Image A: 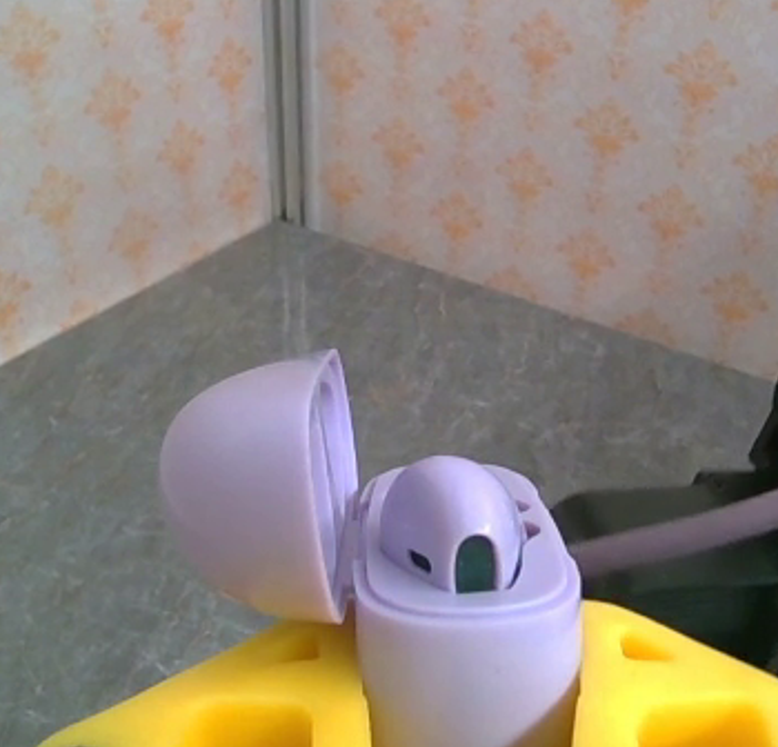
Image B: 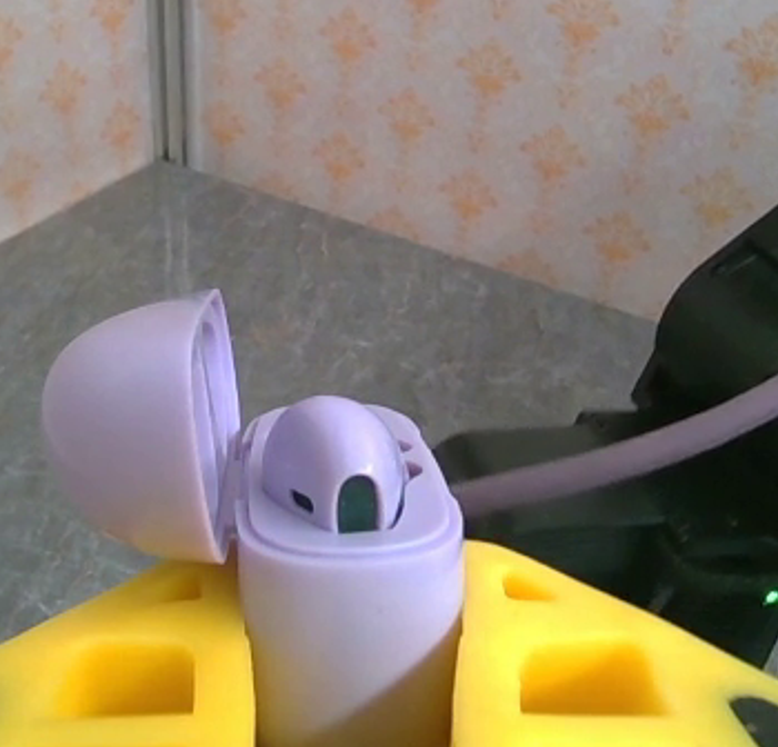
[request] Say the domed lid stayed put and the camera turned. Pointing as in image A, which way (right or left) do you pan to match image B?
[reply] Right
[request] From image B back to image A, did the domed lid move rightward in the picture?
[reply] Yes
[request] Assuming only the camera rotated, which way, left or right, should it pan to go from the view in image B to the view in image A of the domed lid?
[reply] Left
